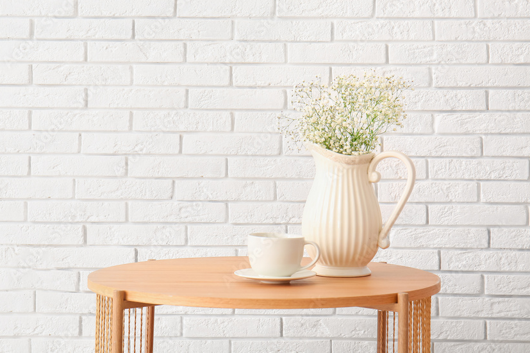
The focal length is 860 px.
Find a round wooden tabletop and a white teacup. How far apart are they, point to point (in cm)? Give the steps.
Round wooden tabletop: at (254, 293), depth ≈ 142.9 cm
White teacup: at (277, 254), depth ≈ 149.5 cm
Offset across the image ≈ 7.2 cm
Depth offset = 149.5 - 142.9 = 6.6 cm
Distance = sqrt(offset across the image^2 + depth offset^2) = sqrt(7.2^2 + 6.6^2) = 9.8 cm
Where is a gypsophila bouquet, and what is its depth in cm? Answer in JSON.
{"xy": [346, 113], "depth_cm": 166.4}
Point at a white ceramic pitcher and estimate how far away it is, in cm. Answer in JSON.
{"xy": [348, 211], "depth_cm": 160.2}
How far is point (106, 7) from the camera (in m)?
2.036
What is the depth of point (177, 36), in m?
2.031
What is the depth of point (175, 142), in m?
2.021
